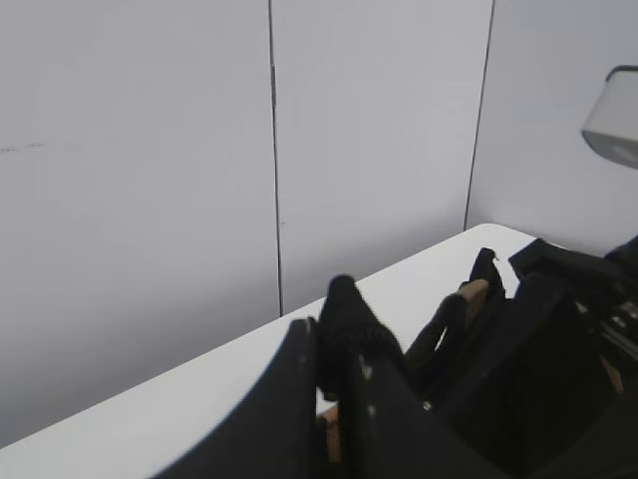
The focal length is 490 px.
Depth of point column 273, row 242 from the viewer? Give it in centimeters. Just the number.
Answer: 67.6
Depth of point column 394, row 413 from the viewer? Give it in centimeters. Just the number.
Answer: 7.9
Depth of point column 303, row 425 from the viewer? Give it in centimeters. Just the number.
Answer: 7.4
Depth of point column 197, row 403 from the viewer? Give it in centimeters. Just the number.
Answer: 44.4
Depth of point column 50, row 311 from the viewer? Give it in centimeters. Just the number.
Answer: 50.8
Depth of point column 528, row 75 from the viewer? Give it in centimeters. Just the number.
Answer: 82.4
